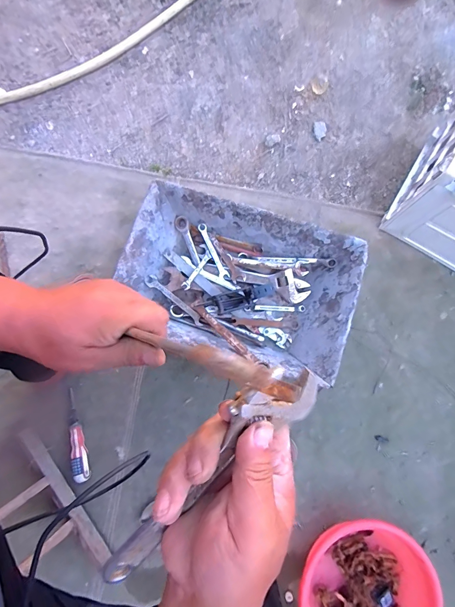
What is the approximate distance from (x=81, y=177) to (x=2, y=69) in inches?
15.70

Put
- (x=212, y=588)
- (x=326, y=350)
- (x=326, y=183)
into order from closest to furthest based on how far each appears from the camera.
1. (x=212, y=588)
2. (x=326, y=350)
3. (x=326, y=183)

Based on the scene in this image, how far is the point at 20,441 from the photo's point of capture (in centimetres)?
69.4

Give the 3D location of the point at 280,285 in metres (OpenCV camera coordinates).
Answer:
(0.121, -0.040, 0.743)

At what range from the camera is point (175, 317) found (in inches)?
28.67

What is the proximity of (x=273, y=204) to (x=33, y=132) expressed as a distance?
657 mm

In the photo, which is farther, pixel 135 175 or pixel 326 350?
pixel 135 175

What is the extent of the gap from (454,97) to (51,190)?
3.483 feet

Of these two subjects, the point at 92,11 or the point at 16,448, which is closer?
the point at 16,448

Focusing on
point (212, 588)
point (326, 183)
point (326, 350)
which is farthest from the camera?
point (326, 183)

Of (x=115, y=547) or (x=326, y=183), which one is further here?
(x=326, y=183)

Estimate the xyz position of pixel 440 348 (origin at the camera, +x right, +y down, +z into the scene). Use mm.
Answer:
(484, 102, 742)

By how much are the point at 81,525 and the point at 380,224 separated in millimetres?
937

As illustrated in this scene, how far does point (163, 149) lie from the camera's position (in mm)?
852

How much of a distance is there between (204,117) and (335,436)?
0.841 meters

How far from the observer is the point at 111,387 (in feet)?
2.394

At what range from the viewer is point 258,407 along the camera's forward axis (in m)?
0.196

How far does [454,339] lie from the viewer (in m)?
0.747

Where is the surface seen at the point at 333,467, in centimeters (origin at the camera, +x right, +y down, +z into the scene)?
(22.4, 34.5, 68.5)

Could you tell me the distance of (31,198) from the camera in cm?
82.7

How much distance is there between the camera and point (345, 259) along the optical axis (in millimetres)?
701

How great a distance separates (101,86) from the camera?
34.65 inches

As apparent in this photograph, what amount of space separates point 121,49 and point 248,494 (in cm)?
108.4
